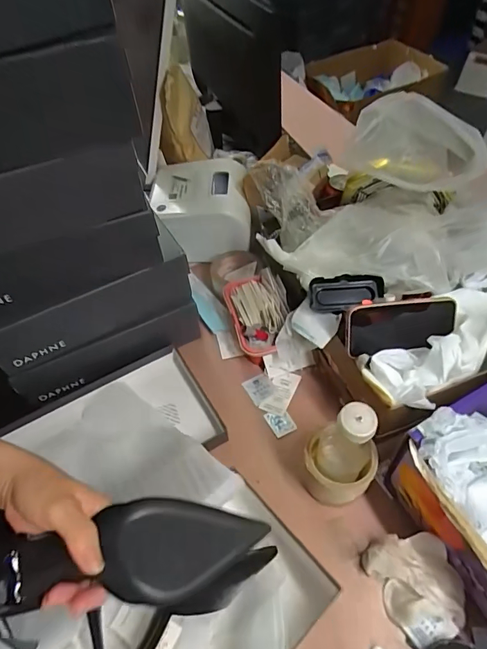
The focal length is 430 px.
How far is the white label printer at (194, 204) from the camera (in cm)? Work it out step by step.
Endpoints: (200, 161), (200, 263)
Physical size ≈ 20.2 cm
Size in the image = 263 - 161 = 102 px
Distance = focal length × physical size / size in the image = 430 × 20.2 / 102 = 85.2 cm
